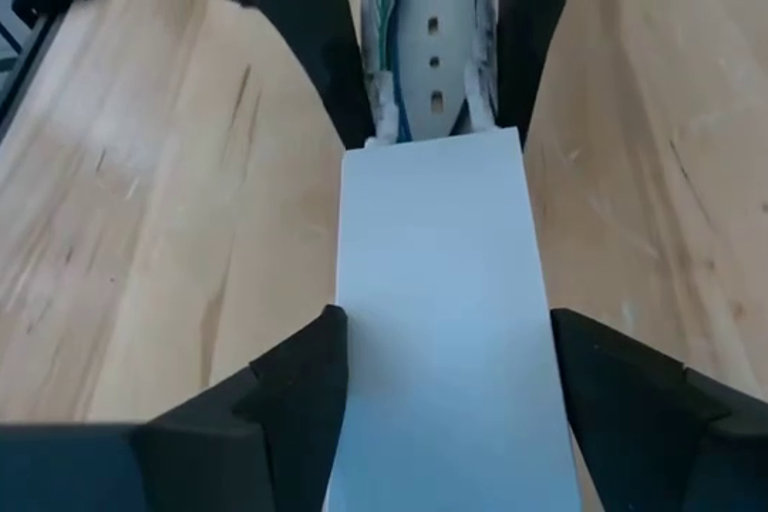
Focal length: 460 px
- So how far away from us is the white strip at pixel 452,445 in this picture in cm? Round it. Tell me briefly.
- 9cm, roughly.
